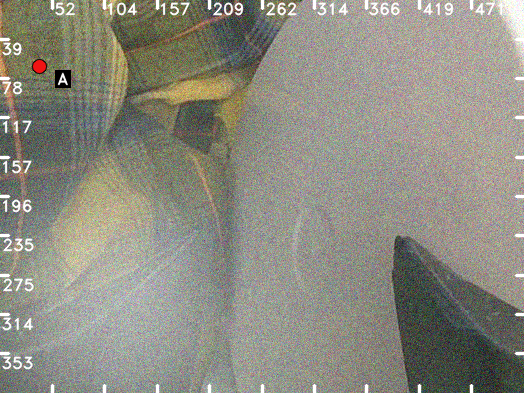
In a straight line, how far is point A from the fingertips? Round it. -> The gap is 0.12 meters.
